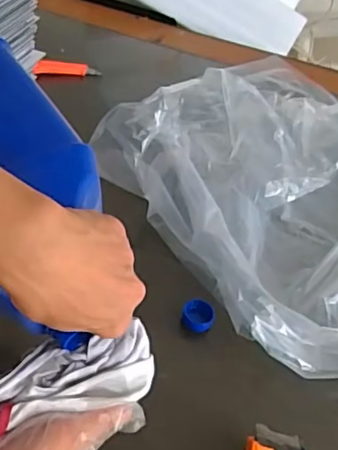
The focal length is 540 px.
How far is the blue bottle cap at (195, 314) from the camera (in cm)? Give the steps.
Endpoints: (197, 298), (197, 335)
True size ~ 4.8 cm
Size in the image = 335 - 298 = 37 px
Depth = focal length * true size / size in the image = 540 * 4.8 / 37 = 70.1 cm
